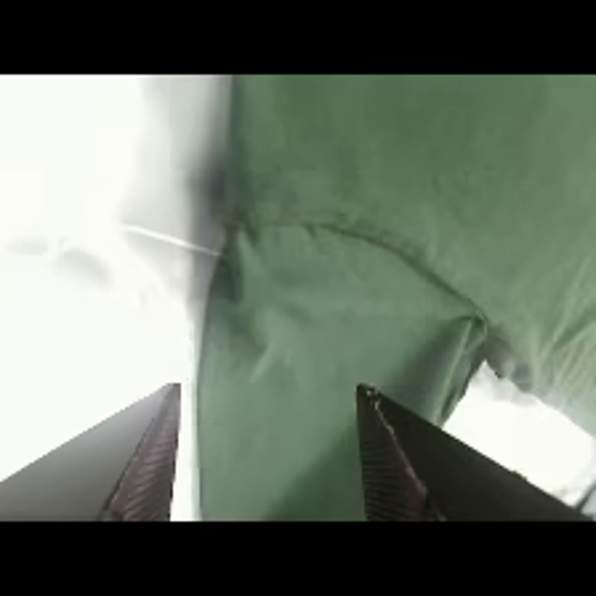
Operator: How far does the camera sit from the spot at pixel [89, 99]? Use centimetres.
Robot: about 18.5 centimetres
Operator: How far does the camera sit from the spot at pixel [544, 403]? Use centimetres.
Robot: about 47.5 centimetres
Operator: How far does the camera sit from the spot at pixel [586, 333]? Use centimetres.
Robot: about 43.9 centimetres
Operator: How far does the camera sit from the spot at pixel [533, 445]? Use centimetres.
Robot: about 51.8 centimetres
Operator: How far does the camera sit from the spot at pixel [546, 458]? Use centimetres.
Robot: about 56.3 centimetres
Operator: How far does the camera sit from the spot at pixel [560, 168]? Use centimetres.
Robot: about 30.9 centimetres
